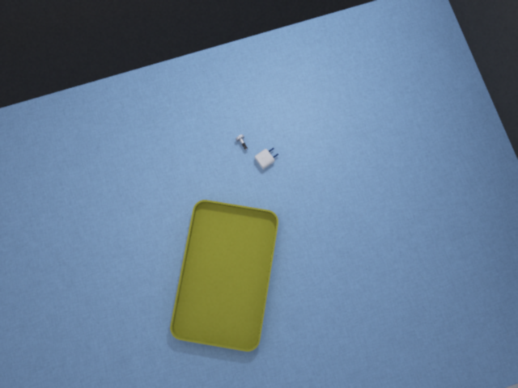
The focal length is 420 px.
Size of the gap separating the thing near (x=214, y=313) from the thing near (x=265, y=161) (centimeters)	10
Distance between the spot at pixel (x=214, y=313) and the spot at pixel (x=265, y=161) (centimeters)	39
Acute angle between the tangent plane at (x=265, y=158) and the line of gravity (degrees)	89
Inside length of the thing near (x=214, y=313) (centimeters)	32
